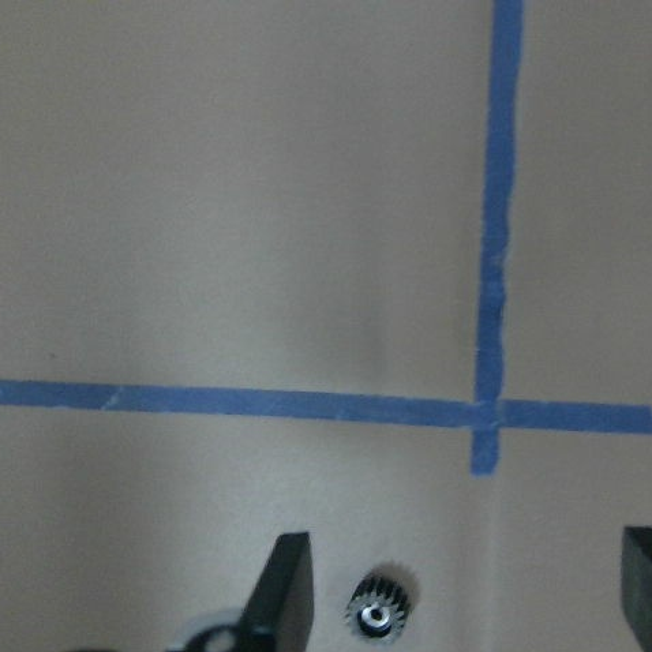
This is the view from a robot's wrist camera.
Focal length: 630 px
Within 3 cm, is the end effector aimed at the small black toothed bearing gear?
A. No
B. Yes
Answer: A. No
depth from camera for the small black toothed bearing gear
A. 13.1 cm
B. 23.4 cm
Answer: B. 23.4 cm
